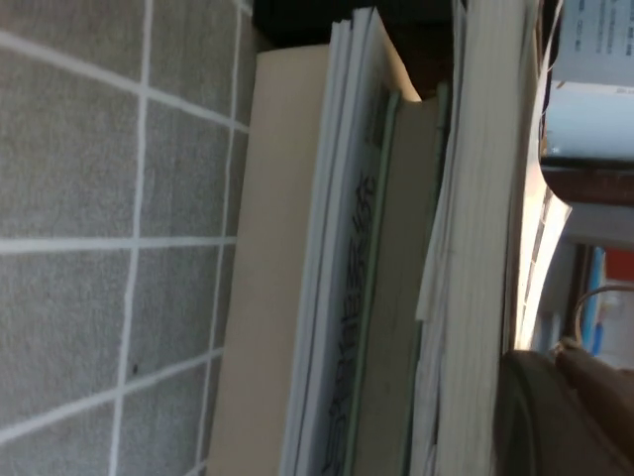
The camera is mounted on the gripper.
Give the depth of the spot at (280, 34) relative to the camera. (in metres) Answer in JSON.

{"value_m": 0.216}

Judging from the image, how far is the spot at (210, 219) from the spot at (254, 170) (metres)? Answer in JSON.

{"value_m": 0.025}

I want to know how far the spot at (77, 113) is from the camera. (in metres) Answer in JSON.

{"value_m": 0.149}

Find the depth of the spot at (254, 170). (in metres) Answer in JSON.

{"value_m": 0.220}

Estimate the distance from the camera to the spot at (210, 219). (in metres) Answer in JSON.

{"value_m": 0.214}

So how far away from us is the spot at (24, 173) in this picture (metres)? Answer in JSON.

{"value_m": 0.135}

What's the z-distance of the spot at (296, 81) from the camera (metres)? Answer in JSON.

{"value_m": 0.208}

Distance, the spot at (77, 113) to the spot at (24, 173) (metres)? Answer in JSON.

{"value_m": 0.023}

